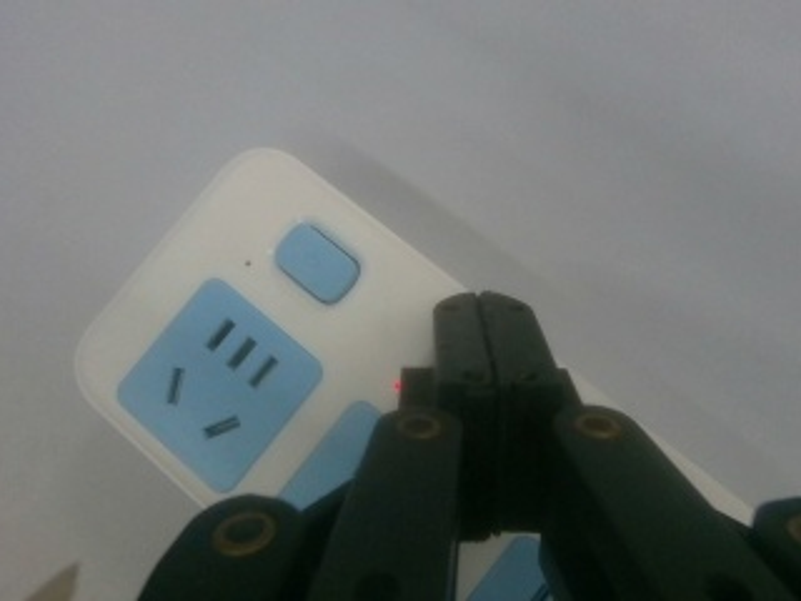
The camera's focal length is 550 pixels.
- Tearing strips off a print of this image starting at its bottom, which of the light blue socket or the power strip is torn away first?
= the light blue socket
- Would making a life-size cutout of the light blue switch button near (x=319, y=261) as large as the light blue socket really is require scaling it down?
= no
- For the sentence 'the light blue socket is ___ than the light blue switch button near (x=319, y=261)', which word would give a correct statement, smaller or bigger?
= bigger
